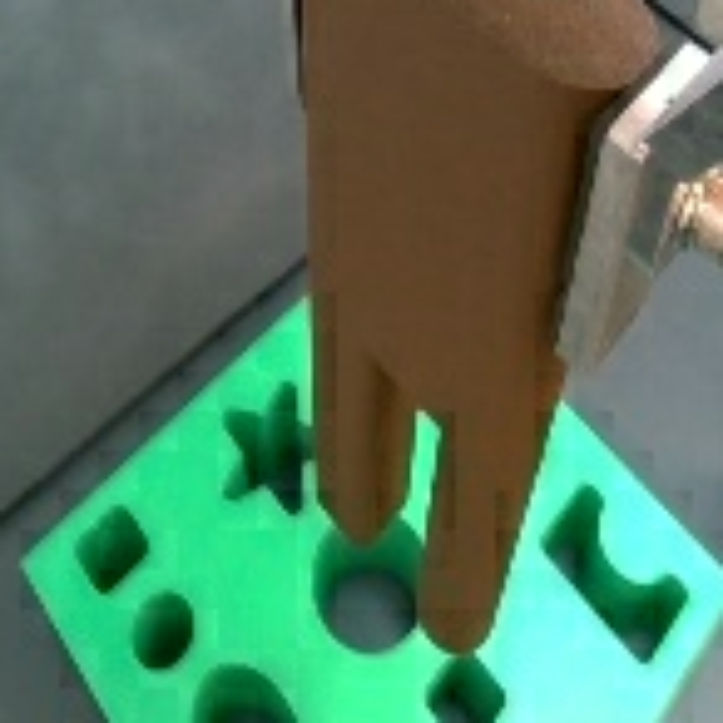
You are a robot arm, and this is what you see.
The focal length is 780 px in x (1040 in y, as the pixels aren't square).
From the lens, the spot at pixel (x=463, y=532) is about 193 millimetres away.
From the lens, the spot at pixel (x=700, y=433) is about 451 millimetres away.
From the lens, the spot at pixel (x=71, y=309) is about 429 millimetres away.
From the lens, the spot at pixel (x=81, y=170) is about 424 millimetres away.
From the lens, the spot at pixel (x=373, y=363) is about 195 millimetres away.
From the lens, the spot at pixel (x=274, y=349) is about 412 millimetres away.
